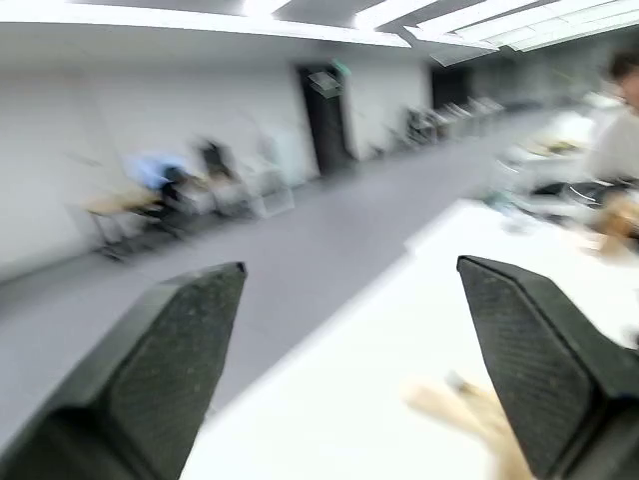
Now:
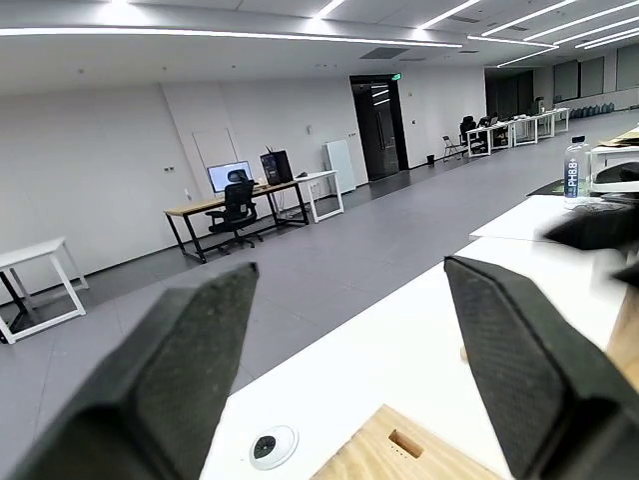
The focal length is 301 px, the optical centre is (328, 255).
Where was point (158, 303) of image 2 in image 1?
on the gripper
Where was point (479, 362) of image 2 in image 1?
on the gripper
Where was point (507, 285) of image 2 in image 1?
on the gripper
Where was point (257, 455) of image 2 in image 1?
out of view
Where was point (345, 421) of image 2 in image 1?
out of view
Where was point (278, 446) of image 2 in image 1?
out of view
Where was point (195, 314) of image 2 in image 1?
on the gripper
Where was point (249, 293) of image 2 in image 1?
on the gripper
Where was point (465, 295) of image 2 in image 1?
on the gripper
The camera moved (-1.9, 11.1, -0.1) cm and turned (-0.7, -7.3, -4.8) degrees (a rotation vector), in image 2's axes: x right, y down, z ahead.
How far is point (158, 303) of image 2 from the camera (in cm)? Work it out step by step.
Same point in image 1: it moves with the camera, so can't triangulate
Estimated depth ≈ 6.7 cm
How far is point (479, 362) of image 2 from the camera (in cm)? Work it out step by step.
Same point in image 1: it moves with the camera, so can't triangulate
Estimated depth ≈ 7.8 cm
